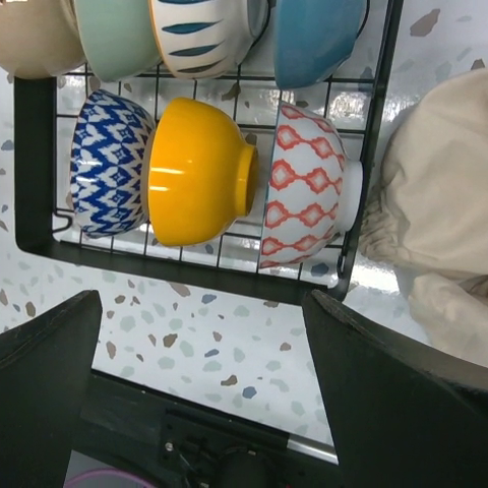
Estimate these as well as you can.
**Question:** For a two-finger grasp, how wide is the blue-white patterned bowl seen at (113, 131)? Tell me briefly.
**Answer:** roughly 47 mm

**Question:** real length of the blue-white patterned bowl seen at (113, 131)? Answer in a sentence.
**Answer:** It comes to about 104 mm.

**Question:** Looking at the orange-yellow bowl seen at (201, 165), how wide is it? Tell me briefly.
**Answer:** Maybe 75 mm.

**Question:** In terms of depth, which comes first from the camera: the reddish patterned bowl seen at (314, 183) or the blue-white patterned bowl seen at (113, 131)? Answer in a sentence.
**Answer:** Pretty sure it's the reddish patterned bowl.

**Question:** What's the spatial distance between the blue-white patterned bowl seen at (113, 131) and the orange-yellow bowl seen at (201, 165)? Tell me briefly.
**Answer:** approx 68 mm

